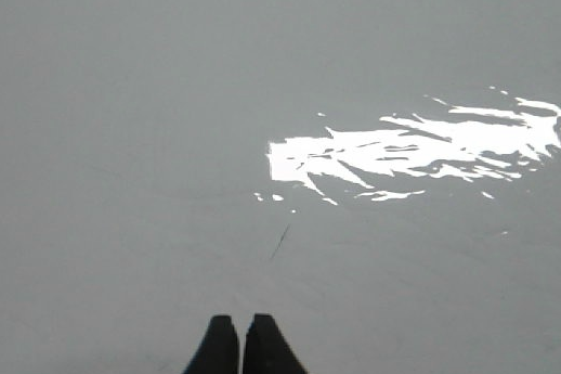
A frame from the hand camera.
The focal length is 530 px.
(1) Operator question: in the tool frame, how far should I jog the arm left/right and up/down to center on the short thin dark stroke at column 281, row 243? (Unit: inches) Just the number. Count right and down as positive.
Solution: (0.7, 0.8)
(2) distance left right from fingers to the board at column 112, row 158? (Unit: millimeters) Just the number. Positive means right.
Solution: -55
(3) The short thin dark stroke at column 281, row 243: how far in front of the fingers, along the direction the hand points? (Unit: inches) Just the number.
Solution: 3.9
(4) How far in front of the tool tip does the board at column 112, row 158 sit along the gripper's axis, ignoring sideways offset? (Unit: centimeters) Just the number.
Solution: 13.1
